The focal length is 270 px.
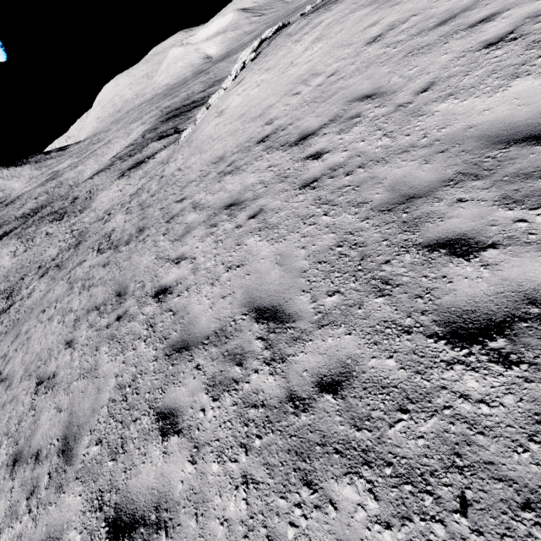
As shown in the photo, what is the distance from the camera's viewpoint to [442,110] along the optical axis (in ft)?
15.3

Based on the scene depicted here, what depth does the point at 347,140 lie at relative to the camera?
5809 mm

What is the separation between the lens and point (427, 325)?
2592 mm

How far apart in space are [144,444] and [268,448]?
195cm

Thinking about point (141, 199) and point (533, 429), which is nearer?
point (533, 429)

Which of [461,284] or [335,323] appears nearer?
[461,284]

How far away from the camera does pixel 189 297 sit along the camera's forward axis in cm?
537

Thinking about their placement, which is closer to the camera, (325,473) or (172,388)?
(325,473)

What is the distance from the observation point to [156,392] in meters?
4.09

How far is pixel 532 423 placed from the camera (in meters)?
1.84

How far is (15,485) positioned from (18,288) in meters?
27.6

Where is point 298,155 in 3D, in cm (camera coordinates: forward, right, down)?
(662, 69, -280)

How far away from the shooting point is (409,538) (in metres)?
1.78

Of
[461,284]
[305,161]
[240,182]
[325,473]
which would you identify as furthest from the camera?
[240,182]

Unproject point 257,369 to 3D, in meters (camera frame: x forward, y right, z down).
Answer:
(3.33, -0.16, 1.22)

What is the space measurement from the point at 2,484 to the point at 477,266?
8.27 meters

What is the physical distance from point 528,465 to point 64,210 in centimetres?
5234

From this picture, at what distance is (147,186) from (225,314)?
16.5 meters

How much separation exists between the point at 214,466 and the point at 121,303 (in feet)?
18.5

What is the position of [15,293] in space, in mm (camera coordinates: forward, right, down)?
(23781, -22406, 2044)

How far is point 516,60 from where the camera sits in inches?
172

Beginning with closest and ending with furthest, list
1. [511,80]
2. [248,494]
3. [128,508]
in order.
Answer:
[248,494] → [128,508] → [511,80]

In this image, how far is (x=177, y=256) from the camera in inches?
278
